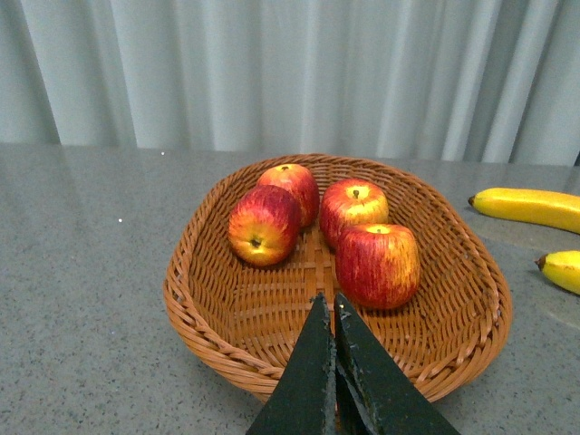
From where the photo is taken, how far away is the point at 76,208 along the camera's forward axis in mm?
466

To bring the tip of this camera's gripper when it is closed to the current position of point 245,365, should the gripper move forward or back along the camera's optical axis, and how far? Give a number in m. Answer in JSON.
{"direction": "forward", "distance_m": 0.079}

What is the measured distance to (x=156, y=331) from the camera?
28.5 centimetres

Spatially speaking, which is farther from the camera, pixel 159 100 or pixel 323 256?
pixel 159 100

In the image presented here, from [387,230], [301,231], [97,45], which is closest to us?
[387,230]

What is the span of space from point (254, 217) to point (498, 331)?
0.196 meters

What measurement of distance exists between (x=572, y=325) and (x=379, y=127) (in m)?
0.445

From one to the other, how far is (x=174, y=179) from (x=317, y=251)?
0.289 metres

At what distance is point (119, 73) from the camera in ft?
2.102

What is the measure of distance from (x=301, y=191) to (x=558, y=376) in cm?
25.4

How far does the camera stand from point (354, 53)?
2.010ft

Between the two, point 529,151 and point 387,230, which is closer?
point 387,230

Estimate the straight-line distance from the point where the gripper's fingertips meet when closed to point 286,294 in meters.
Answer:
0.214

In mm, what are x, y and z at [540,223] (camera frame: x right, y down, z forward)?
(313, 1, 447)

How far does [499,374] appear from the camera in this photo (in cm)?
25.6

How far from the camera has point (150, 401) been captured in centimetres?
23.4

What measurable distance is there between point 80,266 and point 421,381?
331mm

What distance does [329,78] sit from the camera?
2.025 ft

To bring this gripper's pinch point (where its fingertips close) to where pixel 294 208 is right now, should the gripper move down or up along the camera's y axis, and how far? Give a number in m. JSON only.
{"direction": "up", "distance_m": 0.034}

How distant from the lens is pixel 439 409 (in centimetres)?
23.1

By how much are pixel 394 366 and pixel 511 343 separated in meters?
0.269

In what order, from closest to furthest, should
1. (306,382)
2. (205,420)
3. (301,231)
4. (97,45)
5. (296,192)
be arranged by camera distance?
(306,382), (205,420), (296,192), (301,231), (97,45)

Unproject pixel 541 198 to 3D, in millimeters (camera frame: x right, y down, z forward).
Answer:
(308, -30, 438)

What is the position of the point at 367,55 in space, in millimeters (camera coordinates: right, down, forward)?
(132, -283, 610)

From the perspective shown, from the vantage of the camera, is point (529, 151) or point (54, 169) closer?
point (54, 169)

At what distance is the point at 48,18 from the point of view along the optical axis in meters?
0.587

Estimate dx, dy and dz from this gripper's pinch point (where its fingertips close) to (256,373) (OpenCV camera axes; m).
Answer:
(-0.025, 0.052, 0.073)
